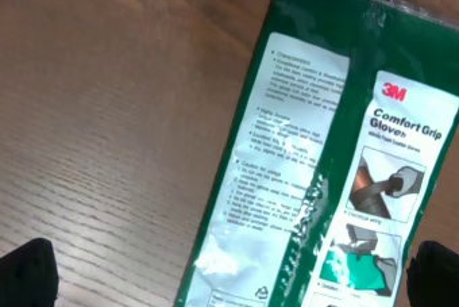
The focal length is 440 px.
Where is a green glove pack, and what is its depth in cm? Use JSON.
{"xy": [363, 73], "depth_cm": 26.3}
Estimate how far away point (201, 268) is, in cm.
26.5
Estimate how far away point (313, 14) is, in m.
0.266
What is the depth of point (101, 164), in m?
0.264
